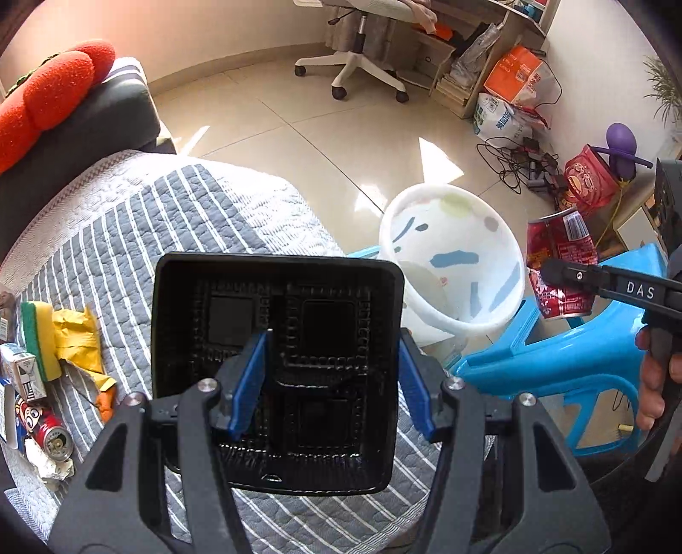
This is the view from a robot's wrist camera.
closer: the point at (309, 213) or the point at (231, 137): point at (309, 213)
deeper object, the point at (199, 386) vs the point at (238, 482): point at (238, 482)
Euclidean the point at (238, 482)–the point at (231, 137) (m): 1.010
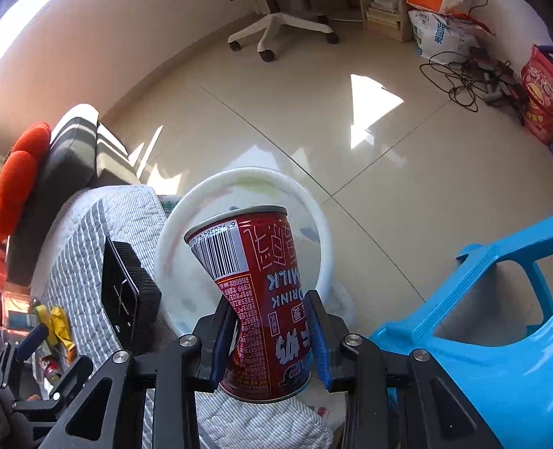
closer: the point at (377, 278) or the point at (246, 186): point at (246, 186)
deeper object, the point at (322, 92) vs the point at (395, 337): point at (322, 92)
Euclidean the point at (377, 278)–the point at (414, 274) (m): 0.092
